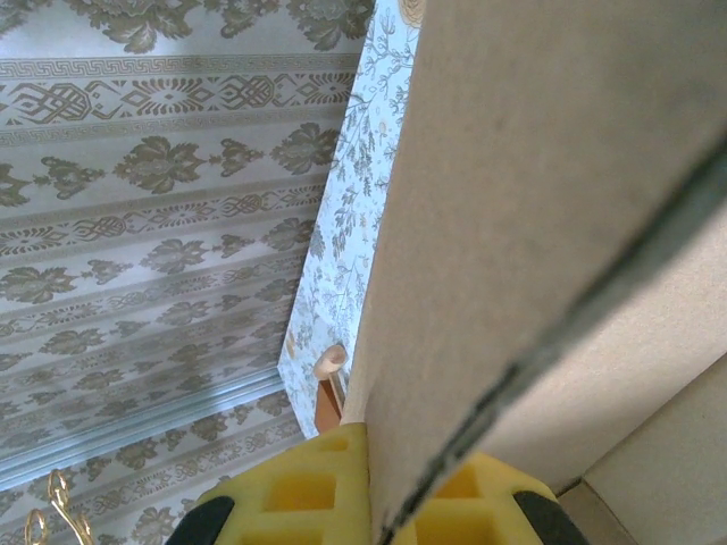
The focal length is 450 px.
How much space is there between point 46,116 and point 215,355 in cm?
54.1

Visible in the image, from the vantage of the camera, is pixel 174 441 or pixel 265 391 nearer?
pixel 174 441

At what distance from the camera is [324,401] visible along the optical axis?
608mm

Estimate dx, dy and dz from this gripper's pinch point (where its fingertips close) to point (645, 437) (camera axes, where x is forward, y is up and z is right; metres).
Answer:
(0.118, -0.044, 0.133)

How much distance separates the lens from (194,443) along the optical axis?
869 millimetres

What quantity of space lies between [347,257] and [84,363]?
42.1 centimetres

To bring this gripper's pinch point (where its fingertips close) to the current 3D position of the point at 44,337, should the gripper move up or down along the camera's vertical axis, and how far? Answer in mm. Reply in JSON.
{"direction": "down", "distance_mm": 42}

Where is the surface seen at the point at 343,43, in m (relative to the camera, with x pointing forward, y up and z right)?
(0.358, 0.185, -0.019)

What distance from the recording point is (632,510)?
0.23 metres

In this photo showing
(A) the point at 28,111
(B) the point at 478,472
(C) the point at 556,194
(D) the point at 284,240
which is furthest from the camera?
(D) the point at 284,240

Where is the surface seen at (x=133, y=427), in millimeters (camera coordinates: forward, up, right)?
(838, -296, -445)

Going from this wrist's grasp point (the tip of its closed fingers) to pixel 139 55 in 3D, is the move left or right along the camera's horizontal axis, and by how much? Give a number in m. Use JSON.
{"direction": "left", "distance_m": 0.156}

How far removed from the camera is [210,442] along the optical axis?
0.88 metres

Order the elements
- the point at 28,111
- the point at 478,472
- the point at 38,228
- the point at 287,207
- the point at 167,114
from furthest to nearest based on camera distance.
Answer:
the point at 287,207, the point at 38,228, the point at 167,114, the point at 28,111, the point at 478,472

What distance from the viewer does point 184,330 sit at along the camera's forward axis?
2.143 ft

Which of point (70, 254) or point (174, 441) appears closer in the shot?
point (70, 254)

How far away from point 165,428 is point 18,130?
709 mm

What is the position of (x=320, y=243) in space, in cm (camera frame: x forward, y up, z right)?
(52.8, 3.4, -5.5)

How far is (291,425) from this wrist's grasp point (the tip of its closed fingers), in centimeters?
90.4

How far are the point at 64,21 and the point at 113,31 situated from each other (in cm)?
2.6

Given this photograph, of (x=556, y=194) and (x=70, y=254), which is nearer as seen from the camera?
(x=556, y=194)

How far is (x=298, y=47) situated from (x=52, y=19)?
0.16 m

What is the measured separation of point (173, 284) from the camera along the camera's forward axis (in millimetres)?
543

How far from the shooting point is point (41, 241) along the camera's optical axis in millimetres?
396

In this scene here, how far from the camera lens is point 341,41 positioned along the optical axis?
35.5 centimetres

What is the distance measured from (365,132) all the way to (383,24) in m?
0.09

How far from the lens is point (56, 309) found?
1.591 feet
